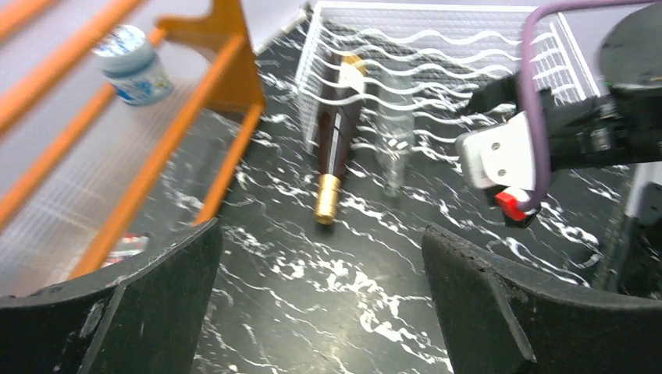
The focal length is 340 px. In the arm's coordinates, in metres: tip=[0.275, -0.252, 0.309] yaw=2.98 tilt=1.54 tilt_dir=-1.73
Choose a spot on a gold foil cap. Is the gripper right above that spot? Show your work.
Gold foil cap: at (329, 182)
Where the gripper would land: (335, 363)
Error right in the picture ≈ -0.003 m
Error up in the picture ≈ 0.214 m
Picture right, in the arm's axes = (cos(yaw), sin(yaw)) = (cos(2.98), sin(2.98)) = (-0.987, 0.161)
Picture up, in the arm's axes = (-sin(yaw), cos(yaw)) = (-0.161, -0.987)
Move = error right * picture right + error up * picture up = -0.003 * (-0.987, 0.161) + 0.214 * (-0.161, -0.987) = (-0.031, -0.212) m
Target = tip + move = (0.275, -0.252) + (-0.031, -0.212) = (0.244, -0.464) m
Length of the move = sqrt((-0.031)^2 + (-0.212)^2) = 0.214 m
Lined up (within 0.02 m)? 0.214 >= 0.02, so no
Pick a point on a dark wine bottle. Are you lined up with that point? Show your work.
Dark wine bottle: at (339, 117)
Where the gripper would land: (335, 363)
Error right in the picture ≈ 0.013 m
Error up in the picture ≈ 0.323 m
Picture right, in the arm's axes = (cos(yaw), sin(yaw)) = (cos(2.98), sin(2.98)) = (-0.987, 0.161)
Picture up, in the arm's axes = (-sin(yaw), cos(yaw)) = (-0.161, -0.987)
Move = error right * picture right + error up * picture up = 0.013 * (-0.987, 0.161) + 0.323 * (-0.161, -0.987) = (-0.065, -0.317) m
Target = tip + move = (0.275, -0.252) + (-0.065, -0.317) = (0.210, -0.569) m
Length of the move = sqrt((-0.065)^2 + (-0.317)^2) = 0.324 m
Lined up (within 0.02 m)? 0.324 >= 0.02, so no
